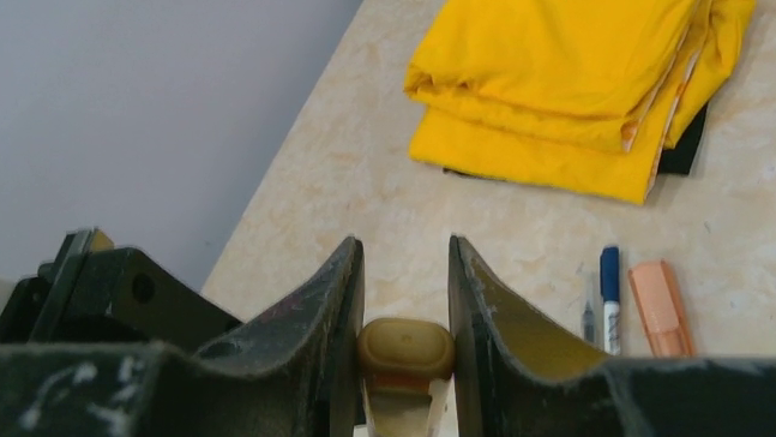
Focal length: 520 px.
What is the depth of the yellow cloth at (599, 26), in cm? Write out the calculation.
True span ≈ 27.3 cm
Edges: (449, 1), (738, 50)
Apparent span = √((738 − 449)² + (50 − 1)²) = 293 px
Depth = focal length × true span ÷ apparent span = 520 × 27.3 ÷ 293 = 48.5 cm
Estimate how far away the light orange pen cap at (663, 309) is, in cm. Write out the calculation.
True span ≈ 2.6 cm
Edges: (640, 317), (681, 304)
Apparent span = √((681 − 640)² + (317 − 304)²) = 43 px
Depth = focal length × true span ÷ apparent span = 520 × 2.6 ÷ 43 = 31.4 cm
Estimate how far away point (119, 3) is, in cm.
64.0
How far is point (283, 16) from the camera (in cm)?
79.5
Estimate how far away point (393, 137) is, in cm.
60.5
